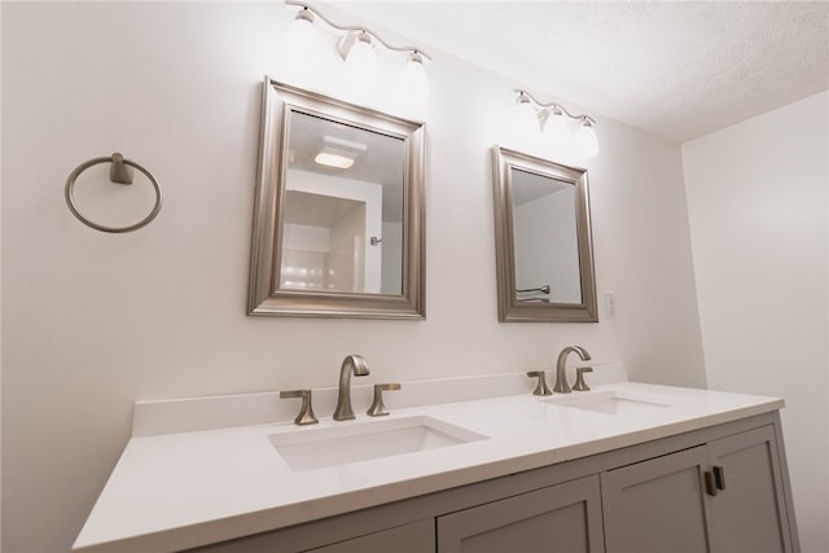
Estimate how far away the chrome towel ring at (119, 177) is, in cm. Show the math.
Edge pixels: (63, 193), (162, 193)
Actual size ≈ 23.7 cm
Apparent size = 162 - 63 = 99 px
Focal length ≈ 380 px
Distance from the camera = focal length * actual size / apparent size = 380 * 23.7 / 99 = 91.0 cm
